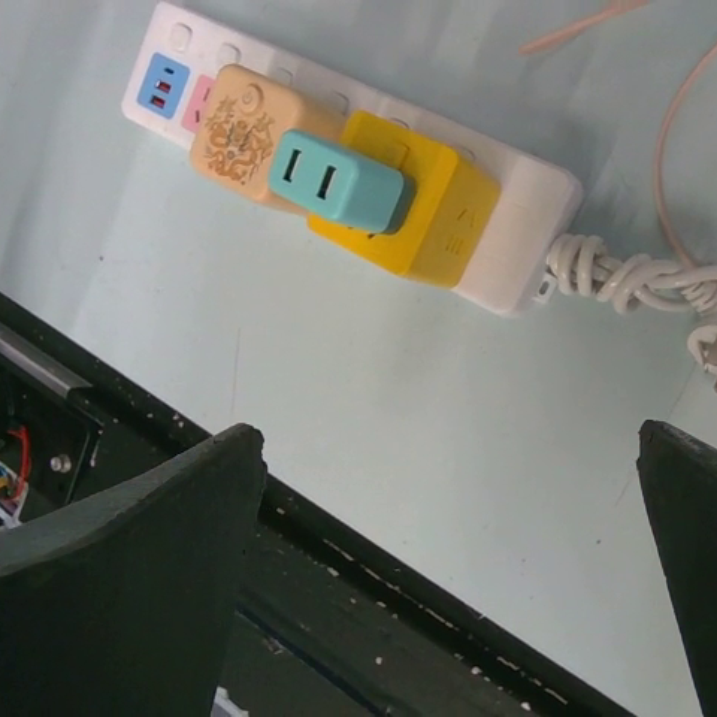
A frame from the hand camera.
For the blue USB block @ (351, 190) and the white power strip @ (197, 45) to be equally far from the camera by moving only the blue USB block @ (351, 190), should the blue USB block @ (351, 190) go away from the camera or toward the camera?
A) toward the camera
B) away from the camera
B
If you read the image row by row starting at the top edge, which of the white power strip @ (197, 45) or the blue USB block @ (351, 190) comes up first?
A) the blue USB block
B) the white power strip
B
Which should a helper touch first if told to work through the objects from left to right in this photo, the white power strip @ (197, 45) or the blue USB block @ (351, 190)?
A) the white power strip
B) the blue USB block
A
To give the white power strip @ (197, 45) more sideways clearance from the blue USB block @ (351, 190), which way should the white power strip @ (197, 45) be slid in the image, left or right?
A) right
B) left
B
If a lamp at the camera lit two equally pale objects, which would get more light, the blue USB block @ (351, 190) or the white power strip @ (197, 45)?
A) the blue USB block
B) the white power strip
A
